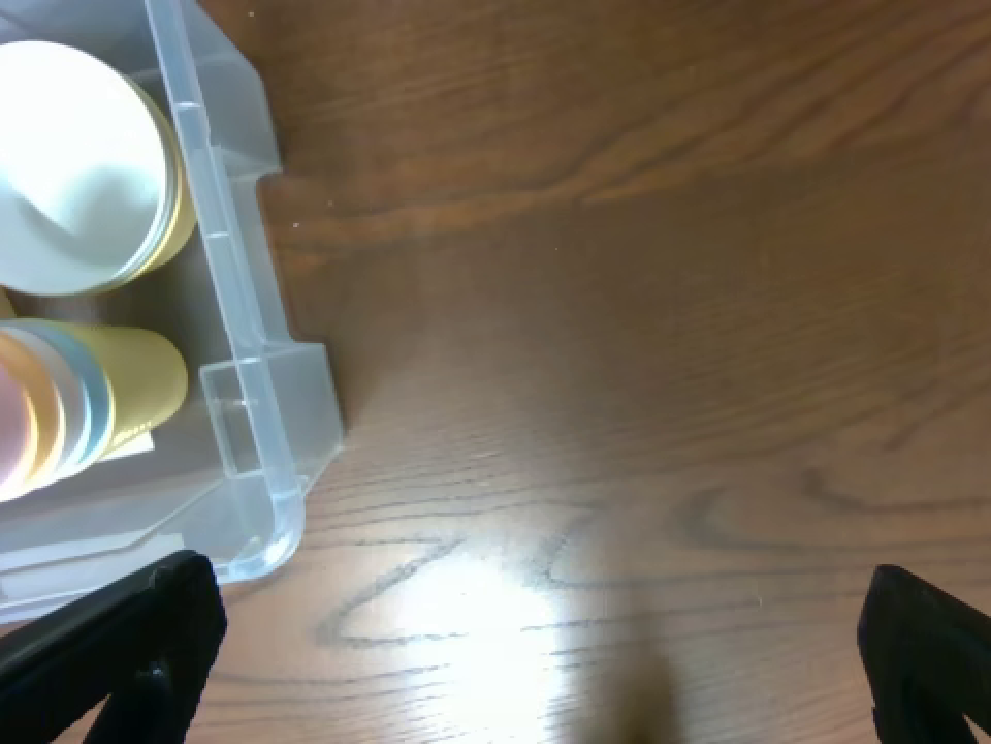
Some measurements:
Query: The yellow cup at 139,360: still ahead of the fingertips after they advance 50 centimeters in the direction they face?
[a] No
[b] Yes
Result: [a]
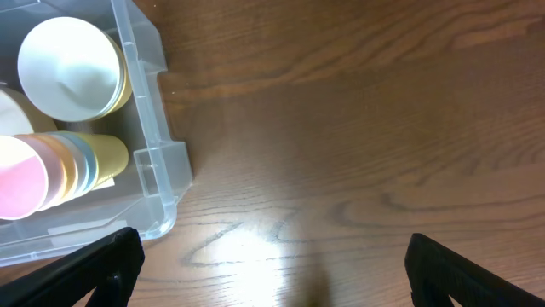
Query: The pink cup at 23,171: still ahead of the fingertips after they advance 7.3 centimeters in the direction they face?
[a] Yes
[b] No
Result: [a]
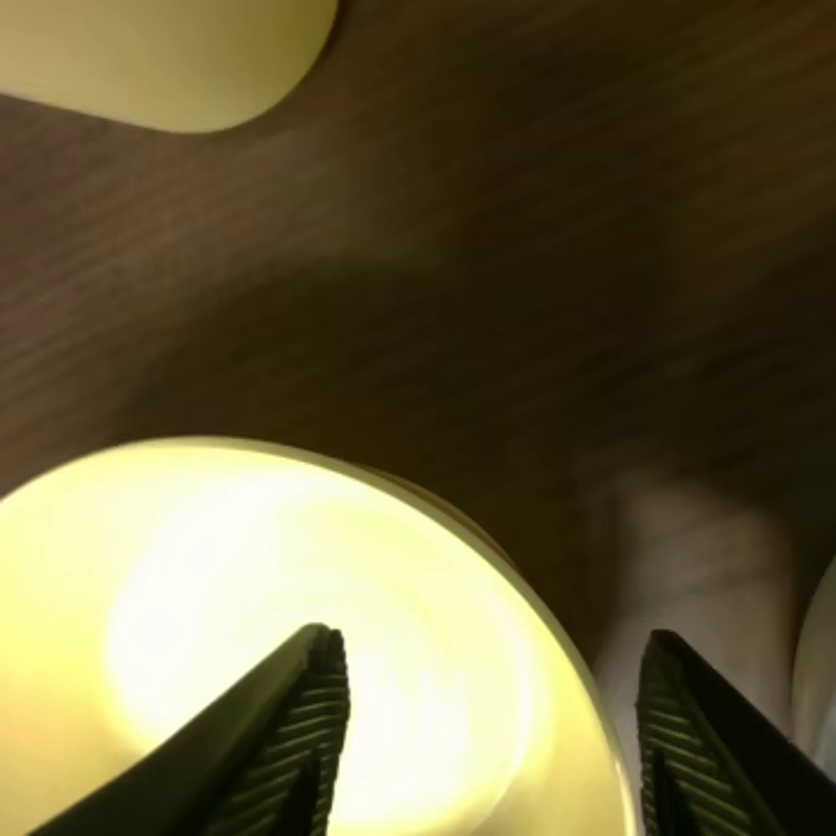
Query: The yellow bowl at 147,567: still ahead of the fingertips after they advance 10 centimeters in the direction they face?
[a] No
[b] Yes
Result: [a]
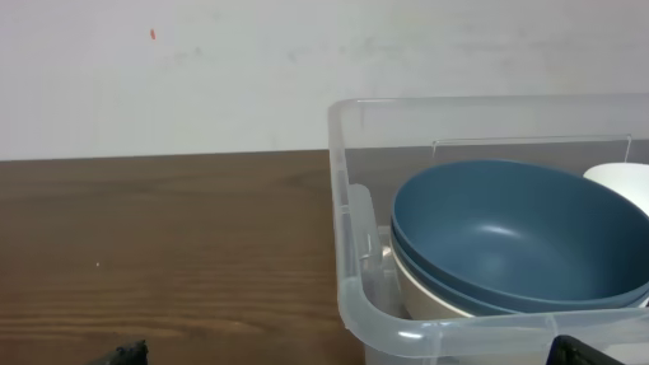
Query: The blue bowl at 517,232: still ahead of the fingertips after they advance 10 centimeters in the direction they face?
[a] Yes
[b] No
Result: [a]
